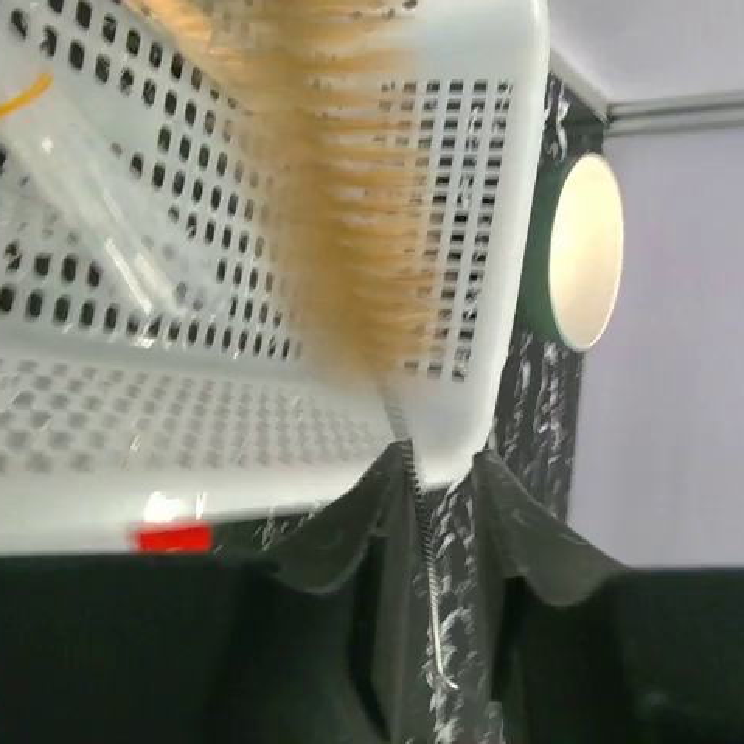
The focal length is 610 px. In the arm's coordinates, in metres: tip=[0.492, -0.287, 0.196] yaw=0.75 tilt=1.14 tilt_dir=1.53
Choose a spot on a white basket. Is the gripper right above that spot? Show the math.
White basket: pixel (101, 424)
Going straight down, the gripper lands at: (133, 390)
Error right in the image ≈ -0.025 m
Error up in the image ≈ -0.004 m
Image right, in the arm's axes = (cos(yaw), sin(yaw)) = (cos(0.75), sin(0.75)) = (0.732, 0.682)
Image up, in the arm's axes = (-sin(yaw), cos(yaw)) = (-0.682, 0.732)
Move = error right · image right + error up · image up = -0.025 · (0.732, 0.682) + (-0.004) · (-0.682, 0.732) = (-0.016, -0.020) m
Goal = tip + move = (0.492, -0.287) + (-0.016, -0.020) = (0.476, -0.307) m
Length of the move = √((-0.016)² + (-0.020)²) = 0.026 m
Lined up (within 0.02 m)? 0.026 ≥ 0.02, so no
